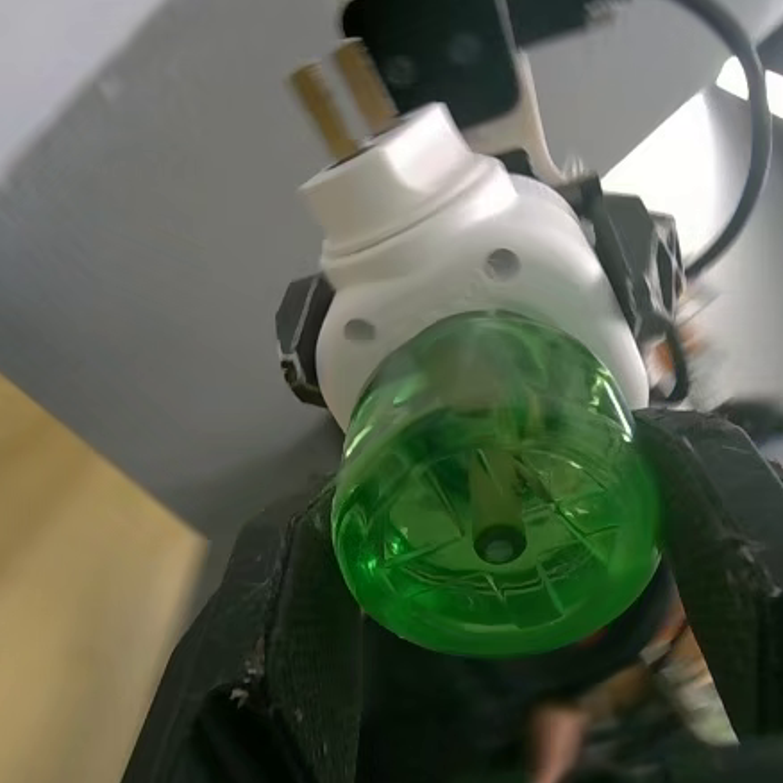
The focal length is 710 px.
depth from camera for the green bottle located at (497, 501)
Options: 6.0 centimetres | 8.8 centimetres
8.8 centimetres
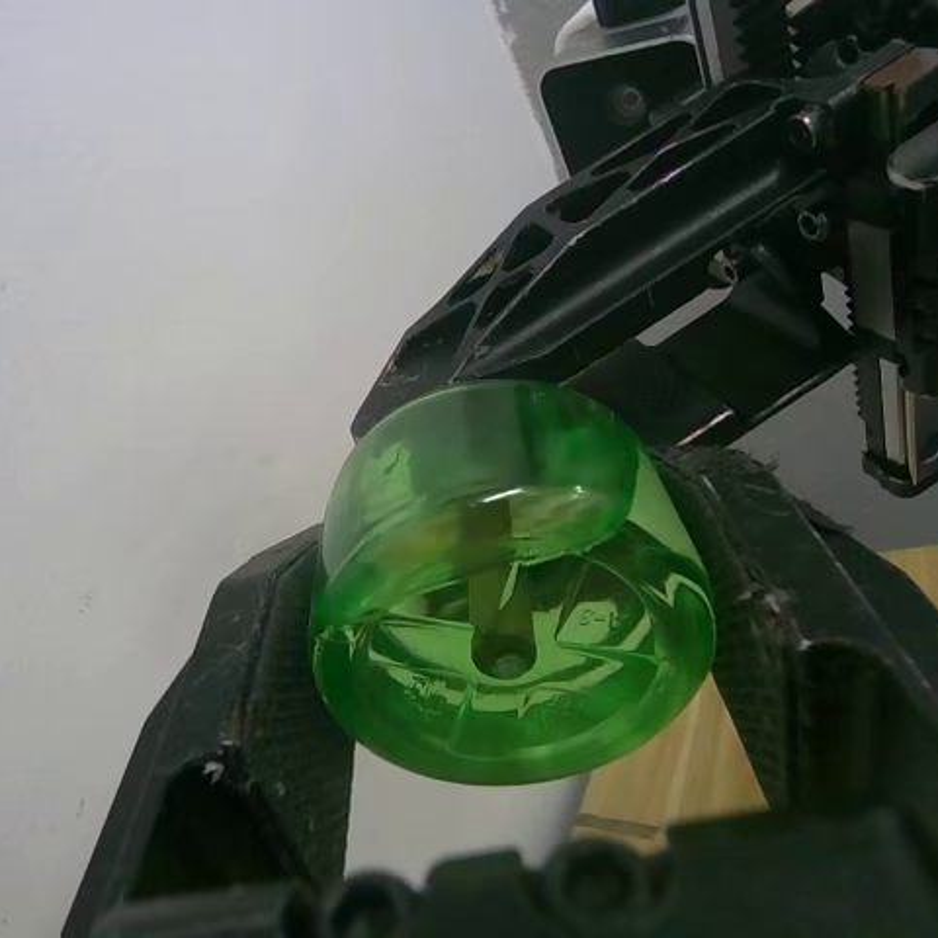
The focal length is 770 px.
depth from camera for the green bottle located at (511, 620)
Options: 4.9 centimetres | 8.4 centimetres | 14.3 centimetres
8.4 centimetres
